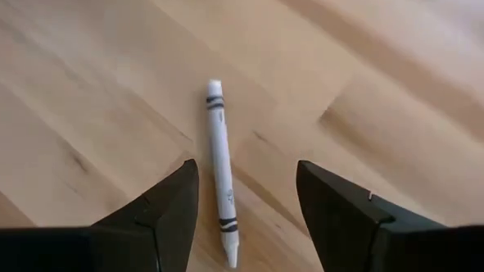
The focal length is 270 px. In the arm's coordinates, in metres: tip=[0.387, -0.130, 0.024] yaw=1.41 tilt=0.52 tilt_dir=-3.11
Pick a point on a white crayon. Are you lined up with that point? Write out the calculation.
White crayon: pixel (222, 173)
Going straight down, the gripper lands at: (253, 169)
Offset right in the picture ≈ -0.016 m
Offset up in the picture ≈ -0.003 m
Picture right, in the arm's axes = (cos(yaw), sin(yaw)) = (cos(1.41), sin(1.41)) = (0.160, 0.987)
Picture up, in the arm's axes = (-sin(yaw), cos(yaw)) = (-0.987, 0.160)
Move = offset right * picture right + offset up * picture up = -0.016 * (0.160, 0.987) + (-0.003) * (-0.987, 0.160) = (0.000, -0.016) m
Target = tip + move = (0.387, -0.130) + (0.000, -0.016) = (0.387, -0.146) m
Distance to move = sqrt(0.000^2 + (-0.016)^2) = 0.016 m
Lined up (within 0.02 m)? 0.016 < 0.02, so yes
